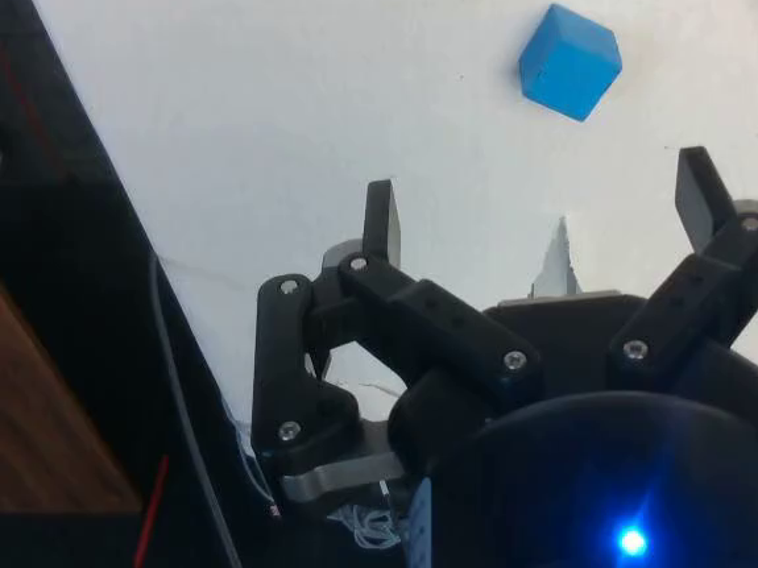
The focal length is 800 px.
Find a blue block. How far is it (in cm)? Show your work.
Pixel: (570, 62)
Edge pixels: (548, 107), (591, 21)
Size in pixels = sqrt((591 - 548)^2 + (107 - 21)^2) = 96 px
Real size: about 6.4 cm
Distance = focal length * real size / size in pixels = 800 * 6.4 / 96 = 53.3 cm
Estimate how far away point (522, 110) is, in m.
0.612
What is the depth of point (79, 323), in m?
1.538
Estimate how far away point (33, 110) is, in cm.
167.9
